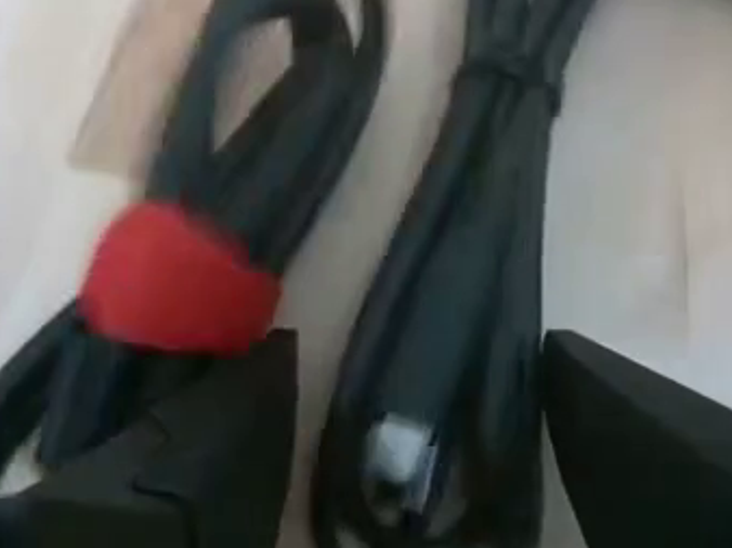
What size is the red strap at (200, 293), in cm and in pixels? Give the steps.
Physical size ~ 2.5 cm
Edges: (96, 254), (271, 320)
Size in the image = sqrt((271 - 96)**2 + (320 - 254)**2) = 187 px
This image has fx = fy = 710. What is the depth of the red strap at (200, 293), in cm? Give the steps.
Depth = focal length * physical size / size in the image = 710 * 2.5 / 187 = 9.5 cm
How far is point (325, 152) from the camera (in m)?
0.114
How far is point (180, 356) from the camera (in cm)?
9.4
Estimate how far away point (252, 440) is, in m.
0.077
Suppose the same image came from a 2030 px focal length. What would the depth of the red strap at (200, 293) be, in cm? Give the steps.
Depth = focal length * physical size / size in the image = 2030 * 2.5 / 187 = 27.1 cm
